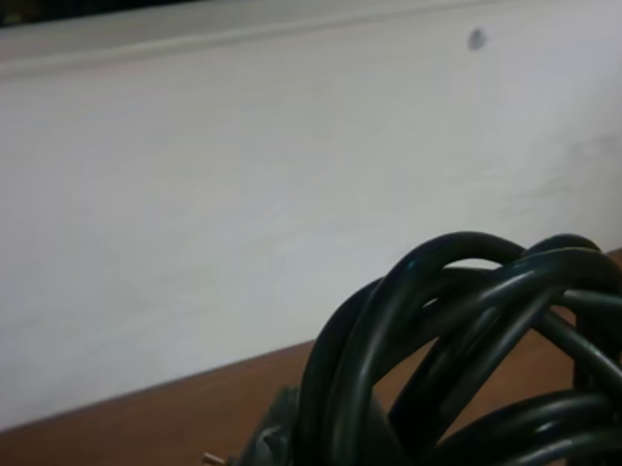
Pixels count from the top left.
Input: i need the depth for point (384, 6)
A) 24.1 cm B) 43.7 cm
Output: B
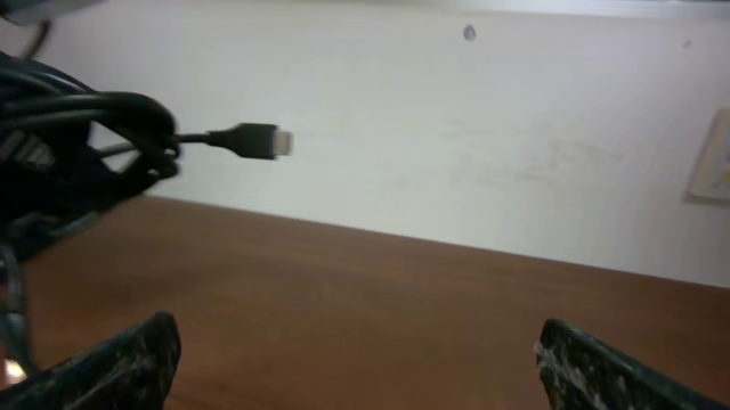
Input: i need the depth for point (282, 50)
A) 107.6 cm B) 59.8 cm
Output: B
